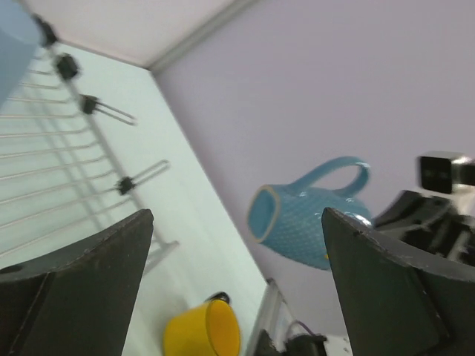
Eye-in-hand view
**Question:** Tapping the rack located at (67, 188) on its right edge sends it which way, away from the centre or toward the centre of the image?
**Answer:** away from the centre

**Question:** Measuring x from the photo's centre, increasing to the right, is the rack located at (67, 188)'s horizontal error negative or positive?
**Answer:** negative

